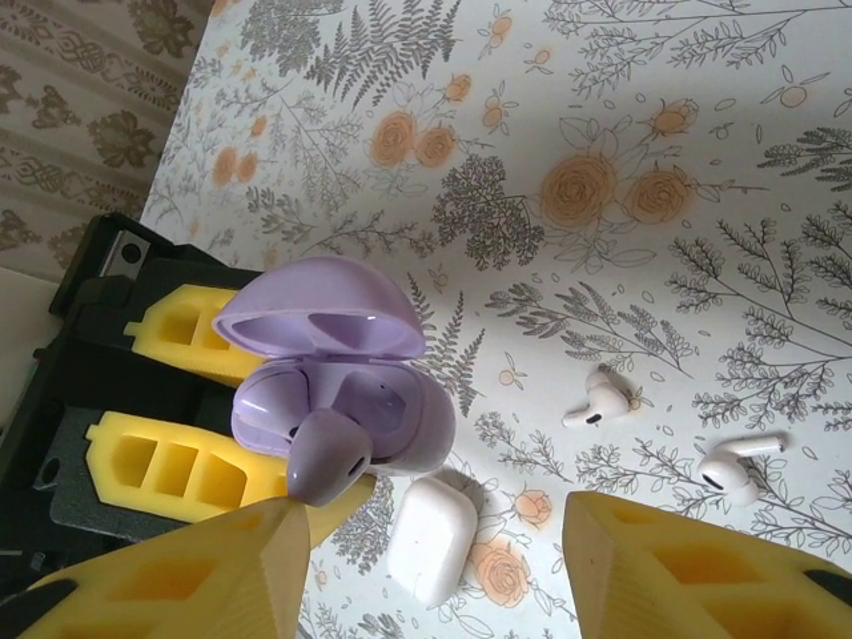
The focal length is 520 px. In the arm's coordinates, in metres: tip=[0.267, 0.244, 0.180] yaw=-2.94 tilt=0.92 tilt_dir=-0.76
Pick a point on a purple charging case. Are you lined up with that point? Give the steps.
Purple charging case: pixel (336, 405)
Where the gripper would land, going straight down: (665, 481)
Error right in the image ≈ -0.018 m
Error up in the image ≈ 0.020 m
Image right, in the arm's axes = (cos(yaw), sin(yaw)) = (cos(-2.94), sin(-2.94)) = (-0.980, -0.200)
Image up, in the arm's axes = (-sin(yaw), cos(yaw)) = (0.200, -0.980)
Move = error right * image right + error up * image up = -0.018 * (-0.980, -0.200) + 0.020 * (0.200, -0.980) = (0.022, -0.016) m
Goal = tip + move = (0.267, 0.244) + (0.022, -0.016) = (0.289, 0.228) m
Length of the move = sqrt(0.022^2 + (-0.016)^2) = 0.027 m
Lined up (within 0.02 m)? 0.027 >= 0.02, so no
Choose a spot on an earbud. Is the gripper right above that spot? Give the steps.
Earbud: pixel (607, 405)
Where the gripper would land, going straight down: (665, 481)
Error right in the image ≈ -0.017 m
Error up in the image ≈ 0.033 m
Image right, in the arm's axes = (cos(yaw), sin(yaw)) = (cos(-2.94), sin(-2.94)) = (-0.980, -0.200)
Image up, in the arm's axes = (-sin(yaw), cos(yaw)) = (0.200, -0.980)
Move = error right * image right + error up * image up = -0.017 * (-0.980, -0.200) + 0.033 * (0.200, -0.980) = (0.023, -0.029) m
Goal = tip + move = (0.267, 0.244) + (0.023, -0.029) = (0.290, 0.215) m
Length of the move = sqrt(0.023^2 + (-0.029)^2) = 0.037 m
Lined up (within 0.02 m)? 0.037 >= 0.02, so no
